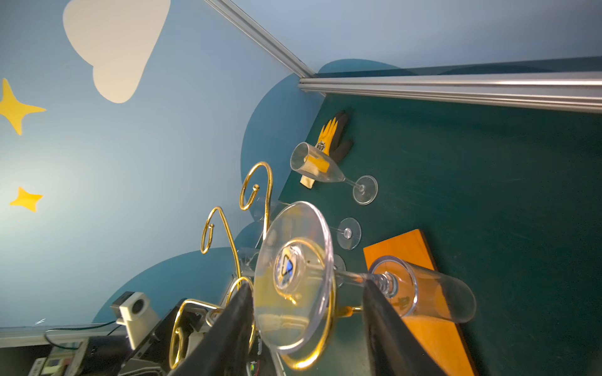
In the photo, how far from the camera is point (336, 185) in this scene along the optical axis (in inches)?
23.15

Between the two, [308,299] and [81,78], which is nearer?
[308,299]

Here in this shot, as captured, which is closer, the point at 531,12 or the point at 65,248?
the point at 531,12

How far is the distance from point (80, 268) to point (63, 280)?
4.9cm

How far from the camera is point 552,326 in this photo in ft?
0.807

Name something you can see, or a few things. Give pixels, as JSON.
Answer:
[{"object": "wine glass", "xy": [420, 293]}]

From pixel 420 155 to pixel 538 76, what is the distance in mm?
192

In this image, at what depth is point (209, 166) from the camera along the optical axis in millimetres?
712

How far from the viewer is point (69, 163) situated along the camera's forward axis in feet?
1.791

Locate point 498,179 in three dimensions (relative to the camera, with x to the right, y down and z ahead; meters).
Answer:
(0.301, 0.011, 0.325)

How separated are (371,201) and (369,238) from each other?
78mm

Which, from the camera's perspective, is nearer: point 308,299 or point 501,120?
point 308,299

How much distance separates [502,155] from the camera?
1.084ft

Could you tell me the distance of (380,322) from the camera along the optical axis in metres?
0.073

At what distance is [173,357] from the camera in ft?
1.201

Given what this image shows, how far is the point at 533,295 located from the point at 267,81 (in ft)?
2.469

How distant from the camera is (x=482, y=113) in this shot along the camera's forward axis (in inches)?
14.55

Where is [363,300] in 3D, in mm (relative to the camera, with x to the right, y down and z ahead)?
(27, 53, 93)
